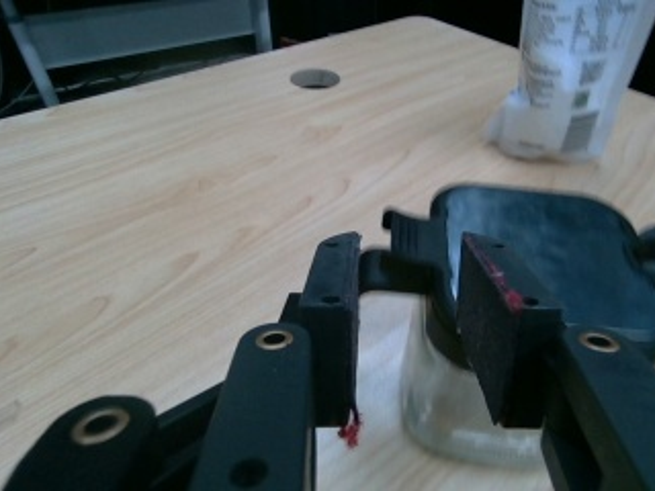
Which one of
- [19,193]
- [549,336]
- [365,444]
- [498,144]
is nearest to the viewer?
[549,336]

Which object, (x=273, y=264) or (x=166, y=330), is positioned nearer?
(x=166, y=330)

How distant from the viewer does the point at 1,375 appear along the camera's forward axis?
21.0 cm

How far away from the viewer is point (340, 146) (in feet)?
1.155

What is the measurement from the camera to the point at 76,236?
0.277 meters

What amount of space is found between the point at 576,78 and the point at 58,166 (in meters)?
0.361

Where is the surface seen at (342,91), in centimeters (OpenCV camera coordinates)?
(1.5, -14.7, 42.3)

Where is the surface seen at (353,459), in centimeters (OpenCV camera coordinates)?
(1.1, 8.6, 17.9)

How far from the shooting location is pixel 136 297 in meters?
0.242

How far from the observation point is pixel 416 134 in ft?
1.205

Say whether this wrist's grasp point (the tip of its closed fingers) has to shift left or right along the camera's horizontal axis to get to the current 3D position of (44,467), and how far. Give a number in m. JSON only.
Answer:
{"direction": "left", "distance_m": 0.050}

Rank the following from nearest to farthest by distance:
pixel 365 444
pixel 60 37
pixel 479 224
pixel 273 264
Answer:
1. pixel 479 224
2. pixel 365 444
3. pixel 273 264
4. pixel 60 37

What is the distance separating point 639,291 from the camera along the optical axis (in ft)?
0.418

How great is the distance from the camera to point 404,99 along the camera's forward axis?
1.356ft

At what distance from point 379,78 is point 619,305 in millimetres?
374

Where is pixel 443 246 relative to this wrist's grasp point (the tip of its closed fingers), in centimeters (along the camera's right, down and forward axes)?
(1.6, -0.7, 2.1)

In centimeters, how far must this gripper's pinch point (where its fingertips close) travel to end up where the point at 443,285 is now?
1.3

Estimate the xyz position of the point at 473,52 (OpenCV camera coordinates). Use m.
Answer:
(0.172, -0.228, 0.508)

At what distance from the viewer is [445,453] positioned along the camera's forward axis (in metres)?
0.178

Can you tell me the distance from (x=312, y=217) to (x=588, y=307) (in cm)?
19.5

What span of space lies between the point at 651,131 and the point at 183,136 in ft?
1.327

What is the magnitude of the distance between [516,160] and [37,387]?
333 mm

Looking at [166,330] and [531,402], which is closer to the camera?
[531,402]

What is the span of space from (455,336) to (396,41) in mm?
491

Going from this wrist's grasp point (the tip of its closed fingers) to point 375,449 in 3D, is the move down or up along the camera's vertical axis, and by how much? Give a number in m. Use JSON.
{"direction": "down", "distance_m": 0.076}

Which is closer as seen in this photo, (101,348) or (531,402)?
(531,402)

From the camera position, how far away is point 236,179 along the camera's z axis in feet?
1.048
